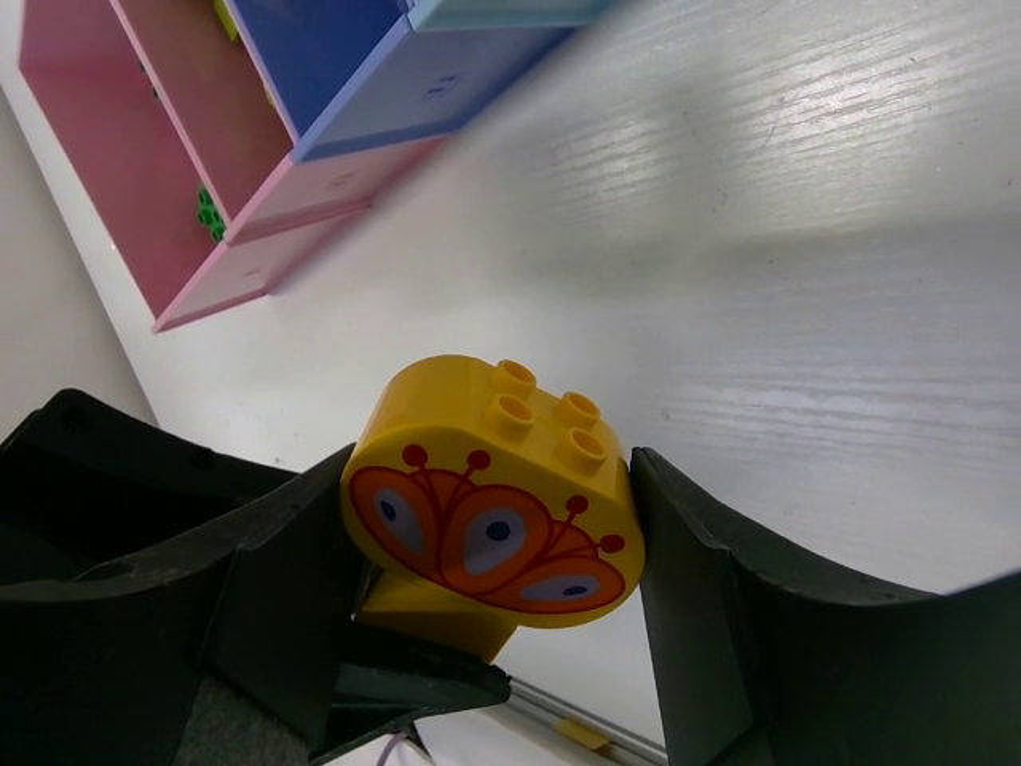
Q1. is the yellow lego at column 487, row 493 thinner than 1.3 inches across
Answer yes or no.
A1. No.

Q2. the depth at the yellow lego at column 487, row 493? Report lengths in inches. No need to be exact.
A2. 4 inches.

